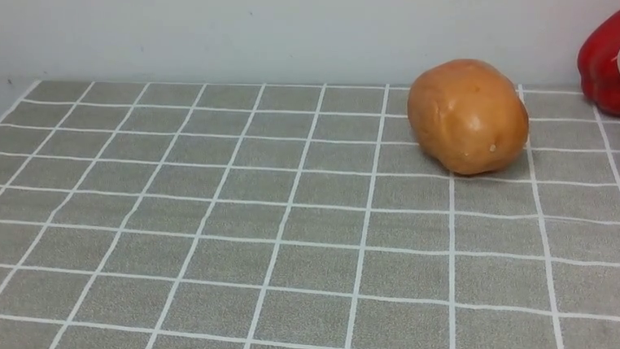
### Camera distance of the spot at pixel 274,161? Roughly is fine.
Close to 19 in.

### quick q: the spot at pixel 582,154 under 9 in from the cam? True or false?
False.

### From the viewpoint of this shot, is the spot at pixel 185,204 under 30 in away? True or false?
True.

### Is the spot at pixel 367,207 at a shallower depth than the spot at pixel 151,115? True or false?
True.

